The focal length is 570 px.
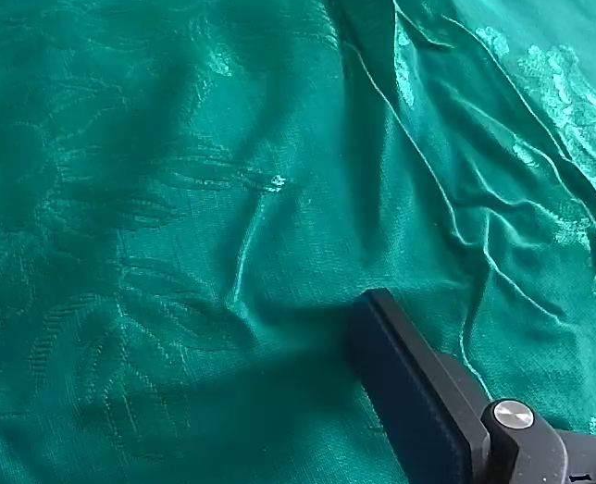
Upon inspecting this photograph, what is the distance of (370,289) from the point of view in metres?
0.131

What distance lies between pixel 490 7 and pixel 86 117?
153 millimetres

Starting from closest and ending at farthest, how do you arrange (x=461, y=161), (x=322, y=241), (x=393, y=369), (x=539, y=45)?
(x=393, y=369), (x=322, y=241), (x=461, y=161), (x=539, y=45)

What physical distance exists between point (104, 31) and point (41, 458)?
0.397 feet

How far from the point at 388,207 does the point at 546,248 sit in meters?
0.047

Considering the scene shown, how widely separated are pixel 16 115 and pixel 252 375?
9.0 centimetres

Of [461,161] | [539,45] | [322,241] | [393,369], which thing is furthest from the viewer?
[539,45]

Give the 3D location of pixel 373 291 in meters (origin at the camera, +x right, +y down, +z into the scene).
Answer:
(0.016, 0.010, 0.119)

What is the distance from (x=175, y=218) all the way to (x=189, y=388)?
0.040m

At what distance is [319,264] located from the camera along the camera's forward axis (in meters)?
0.132

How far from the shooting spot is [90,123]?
0.453ft

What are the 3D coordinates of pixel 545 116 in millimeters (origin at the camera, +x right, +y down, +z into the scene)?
(82, -36, 172)

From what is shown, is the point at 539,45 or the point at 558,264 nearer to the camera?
the point at 558,264

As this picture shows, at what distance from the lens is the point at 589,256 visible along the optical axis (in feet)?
0.487

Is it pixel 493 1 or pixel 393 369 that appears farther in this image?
pixel 493 1

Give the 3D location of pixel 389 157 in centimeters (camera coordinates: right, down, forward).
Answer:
(2.5, -2.2, 15.1)

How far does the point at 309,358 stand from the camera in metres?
0.121

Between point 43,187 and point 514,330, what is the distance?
0.119m

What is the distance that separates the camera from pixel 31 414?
0.102 metres

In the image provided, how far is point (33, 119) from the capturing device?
0.442 ft

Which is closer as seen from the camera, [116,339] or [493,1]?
[116,339]

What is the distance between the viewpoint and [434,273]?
5.38 inches

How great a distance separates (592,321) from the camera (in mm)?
139
